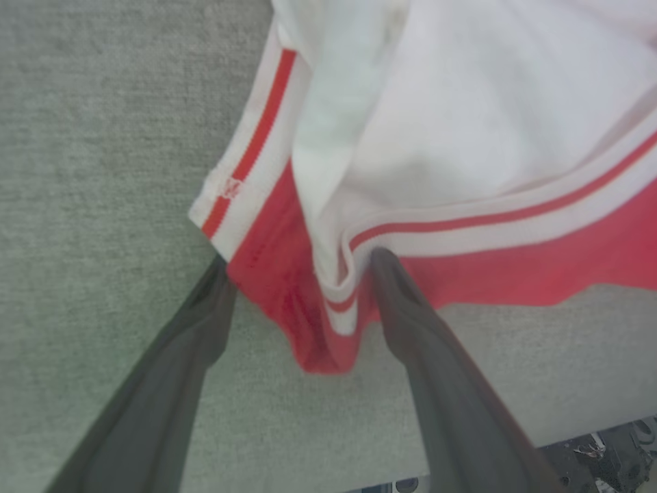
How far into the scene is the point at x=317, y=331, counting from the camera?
10.8 cm
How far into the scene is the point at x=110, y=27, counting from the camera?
7.6 cm
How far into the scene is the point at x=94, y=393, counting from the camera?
9.7 cm
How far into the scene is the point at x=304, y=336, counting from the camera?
10.7 cm
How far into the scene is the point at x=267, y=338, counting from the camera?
10.7 cm
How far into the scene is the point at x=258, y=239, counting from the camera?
9.4 cm
